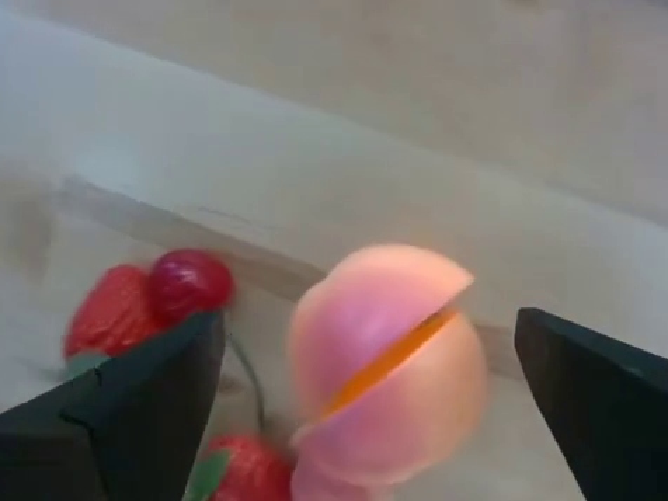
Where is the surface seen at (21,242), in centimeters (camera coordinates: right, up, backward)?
(-11.7, 0.3, -17.0)

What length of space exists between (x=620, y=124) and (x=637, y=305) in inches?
2.08

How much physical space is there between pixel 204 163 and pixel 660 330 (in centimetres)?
15.0

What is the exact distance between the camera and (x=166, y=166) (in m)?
0.154

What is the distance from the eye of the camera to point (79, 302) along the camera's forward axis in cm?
16.8

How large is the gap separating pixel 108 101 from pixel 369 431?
0.447ft

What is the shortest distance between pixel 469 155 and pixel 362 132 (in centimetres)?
3.3

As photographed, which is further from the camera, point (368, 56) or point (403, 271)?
point (368, 56)

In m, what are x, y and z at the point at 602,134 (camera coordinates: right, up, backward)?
(0.076, 0.033, -0.127)

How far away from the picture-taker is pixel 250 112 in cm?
14.6

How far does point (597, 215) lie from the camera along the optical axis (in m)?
0.130

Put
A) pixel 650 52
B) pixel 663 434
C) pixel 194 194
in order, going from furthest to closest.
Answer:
1. pixel 194 194
2. pixel 650 52
3. pixel 663 434

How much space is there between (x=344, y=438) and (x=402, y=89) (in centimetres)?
9.9

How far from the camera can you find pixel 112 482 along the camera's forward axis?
0.199 feet

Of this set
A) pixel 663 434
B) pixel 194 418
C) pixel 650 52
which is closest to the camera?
pixel 663 434

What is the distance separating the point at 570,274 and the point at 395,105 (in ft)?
0.239

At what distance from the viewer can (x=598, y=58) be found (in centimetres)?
12.5

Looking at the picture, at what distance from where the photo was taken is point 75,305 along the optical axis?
0.168 m

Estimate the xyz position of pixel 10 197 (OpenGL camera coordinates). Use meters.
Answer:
(-0.120, 0.020, -0.168)

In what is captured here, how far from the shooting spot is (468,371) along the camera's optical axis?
0.344ft

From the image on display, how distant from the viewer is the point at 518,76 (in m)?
0.129

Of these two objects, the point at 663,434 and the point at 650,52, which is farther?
the point at 650,52
